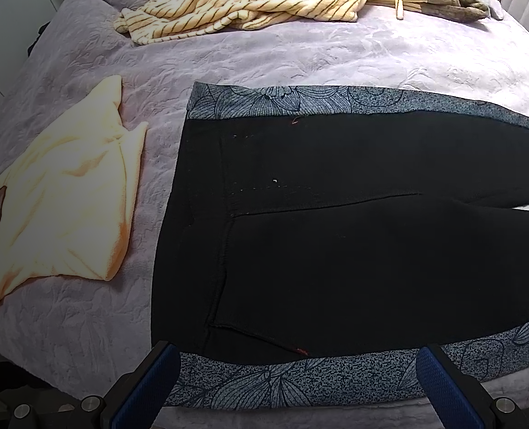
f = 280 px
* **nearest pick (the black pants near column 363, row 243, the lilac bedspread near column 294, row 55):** the black pants
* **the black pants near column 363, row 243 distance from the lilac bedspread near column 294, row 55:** 0.311 m
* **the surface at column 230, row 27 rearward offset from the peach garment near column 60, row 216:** 0.150 m
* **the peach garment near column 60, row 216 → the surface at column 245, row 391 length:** 0.310 m
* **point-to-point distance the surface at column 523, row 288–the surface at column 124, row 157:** 0.447 m
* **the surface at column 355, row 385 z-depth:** 0.172 m
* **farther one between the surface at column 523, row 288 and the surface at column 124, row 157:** the surface at column 124, row 157
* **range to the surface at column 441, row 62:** 0.337 m
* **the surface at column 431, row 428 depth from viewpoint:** 0.166 m
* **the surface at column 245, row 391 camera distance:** 0.182 m
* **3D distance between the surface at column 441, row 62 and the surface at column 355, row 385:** 0.457 m
